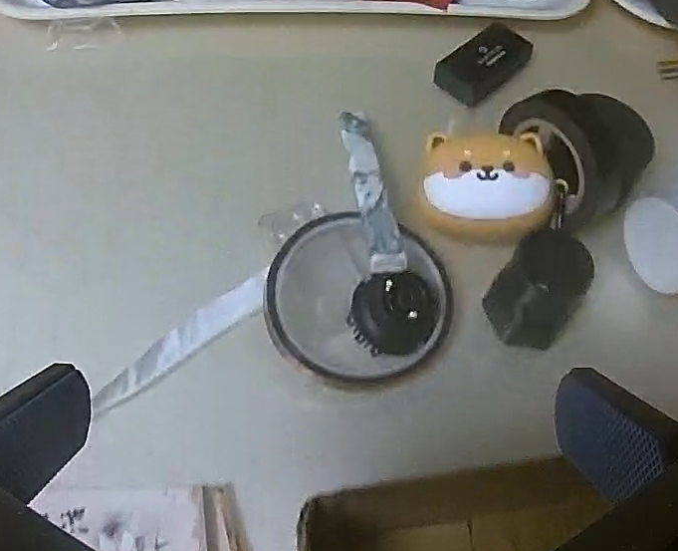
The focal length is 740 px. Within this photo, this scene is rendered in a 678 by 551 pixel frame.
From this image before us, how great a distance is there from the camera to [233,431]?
12.38 inches

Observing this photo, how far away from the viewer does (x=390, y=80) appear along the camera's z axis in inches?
16.96

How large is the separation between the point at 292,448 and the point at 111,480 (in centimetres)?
7.9

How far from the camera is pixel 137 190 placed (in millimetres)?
371

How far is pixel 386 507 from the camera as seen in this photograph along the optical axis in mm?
257

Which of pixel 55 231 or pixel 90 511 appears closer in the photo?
pixel 90 511

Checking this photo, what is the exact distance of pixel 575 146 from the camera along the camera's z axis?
0.34 m

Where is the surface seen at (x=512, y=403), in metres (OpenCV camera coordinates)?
(0.080, 0.060, 0.335)

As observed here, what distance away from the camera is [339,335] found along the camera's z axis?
340 mm

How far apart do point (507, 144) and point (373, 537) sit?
19.3 centimetres

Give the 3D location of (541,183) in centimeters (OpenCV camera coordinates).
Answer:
(9.7, -4.3, 34.4)

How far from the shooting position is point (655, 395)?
34.3 centimetres

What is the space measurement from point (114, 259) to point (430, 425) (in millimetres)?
169

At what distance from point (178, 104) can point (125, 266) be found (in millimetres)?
108

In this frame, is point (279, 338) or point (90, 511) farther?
point (279, 338)

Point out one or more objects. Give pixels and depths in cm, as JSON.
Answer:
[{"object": "open cardboard box", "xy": [431, 513], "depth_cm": 27.6}, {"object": "white tray", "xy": [531, 5], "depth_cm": 47.0}, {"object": "small black cup", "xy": [538, 291], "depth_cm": 31.4}, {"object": "black knob", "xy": [356, 304], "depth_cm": 33.5}, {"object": "black tape roll", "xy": [590, 149], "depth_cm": 33.2}, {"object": "dog-face case", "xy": [486, 184], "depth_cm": 34.3}]

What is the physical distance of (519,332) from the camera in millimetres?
338
